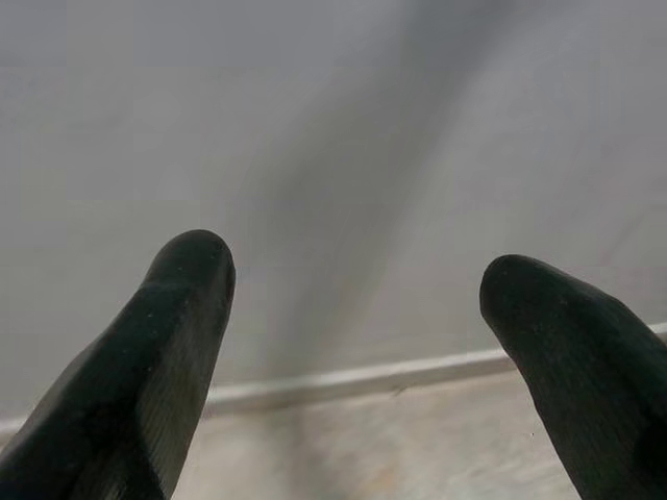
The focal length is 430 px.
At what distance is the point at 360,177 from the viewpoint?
0.356 meters

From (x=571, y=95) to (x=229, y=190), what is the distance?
0.918ft

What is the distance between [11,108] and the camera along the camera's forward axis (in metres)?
0.259

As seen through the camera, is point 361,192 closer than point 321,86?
No

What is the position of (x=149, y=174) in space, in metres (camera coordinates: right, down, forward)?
(-0.141, -0.058, 0.315)

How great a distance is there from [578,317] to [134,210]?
1.115 ft

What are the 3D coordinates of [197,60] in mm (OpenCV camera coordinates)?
(-86, -117, 256)

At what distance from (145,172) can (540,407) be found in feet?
1.011

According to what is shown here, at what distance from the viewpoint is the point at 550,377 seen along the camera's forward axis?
0.251 feet

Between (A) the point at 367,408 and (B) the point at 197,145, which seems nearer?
(B) the point at 197,145

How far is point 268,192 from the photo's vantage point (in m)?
0.350

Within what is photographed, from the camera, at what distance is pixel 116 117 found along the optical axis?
27.5cm

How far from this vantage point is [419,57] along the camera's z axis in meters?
0.281

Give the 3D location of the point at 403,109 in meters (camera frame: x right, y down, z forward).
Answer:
(0.049, -0.106, 0.312)

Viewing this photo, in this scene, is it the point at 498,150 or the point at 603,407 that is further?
the point at 498,150

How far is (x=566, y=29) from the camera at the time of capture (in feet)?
0.928

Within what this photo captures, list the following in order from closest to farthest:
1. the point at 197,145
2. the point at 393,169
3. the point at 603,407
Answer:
the point at 603,407
the point at 197,145
the point at 393,169

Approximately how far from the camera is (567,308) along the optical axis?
0.243 ft

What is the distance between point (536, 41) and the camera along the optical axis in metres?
0.285

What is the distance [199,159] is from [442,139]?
0.625 ft

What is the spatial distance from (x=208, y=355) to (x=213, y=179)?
0.267 metres

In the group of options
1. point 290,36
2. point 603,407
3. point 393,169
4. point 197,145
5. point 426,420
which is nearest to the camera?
point 603,407

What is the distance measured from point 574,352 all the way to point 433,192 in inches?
12.87
